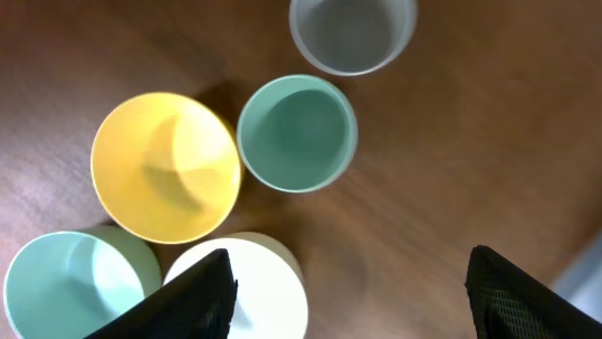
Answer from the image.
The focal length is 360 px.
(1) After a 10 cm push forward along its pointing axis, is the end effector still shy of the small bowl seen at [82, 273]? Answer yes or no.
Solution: yes
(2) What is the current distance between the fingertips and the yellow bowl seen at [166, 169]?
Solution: 28.7 cm
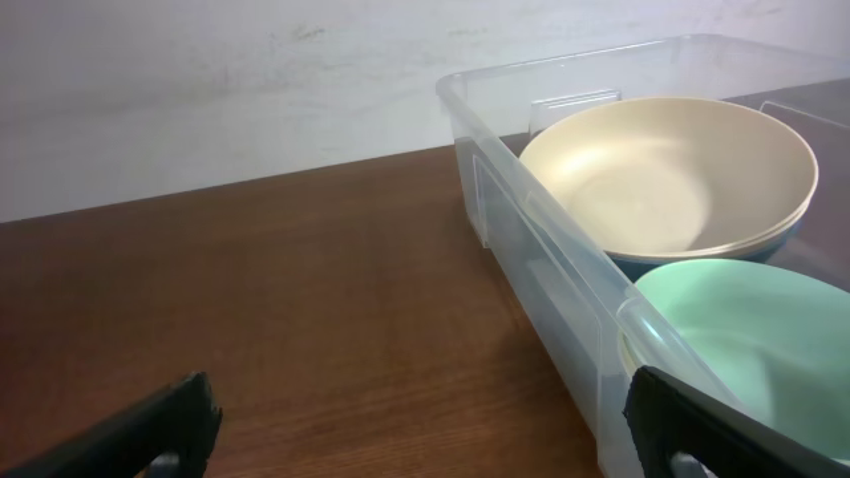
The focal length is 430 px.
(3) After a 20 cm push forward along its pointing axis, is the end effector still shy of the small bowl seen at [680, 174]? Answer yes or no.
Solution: yes
